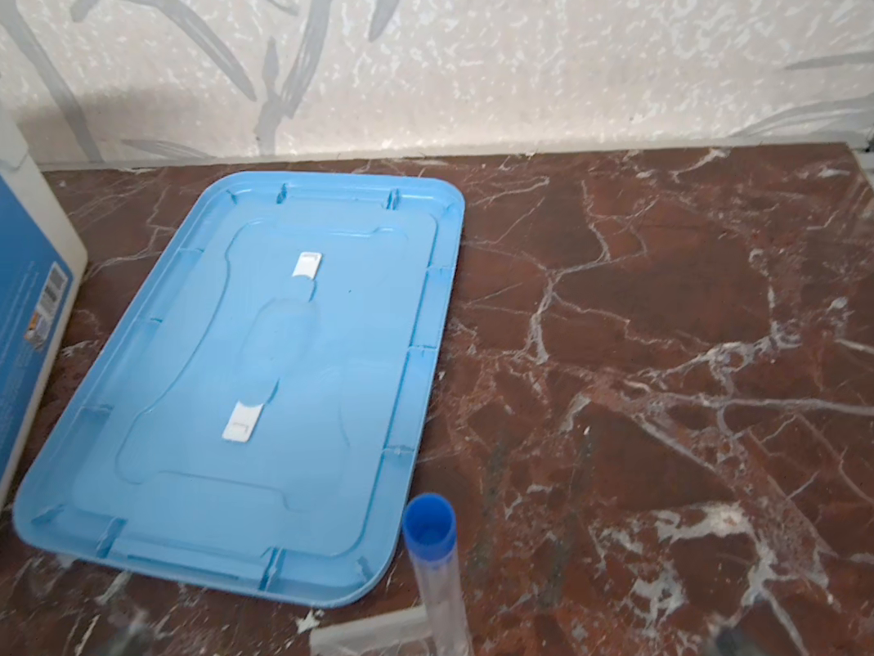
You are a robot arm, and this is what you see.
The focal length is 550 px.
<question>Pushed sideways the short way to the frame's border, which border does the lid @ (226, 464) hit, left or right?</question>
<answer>Left.</answer>
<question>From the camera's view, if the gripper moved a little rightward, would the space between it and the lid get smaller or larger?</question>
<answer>Larger.</answer>
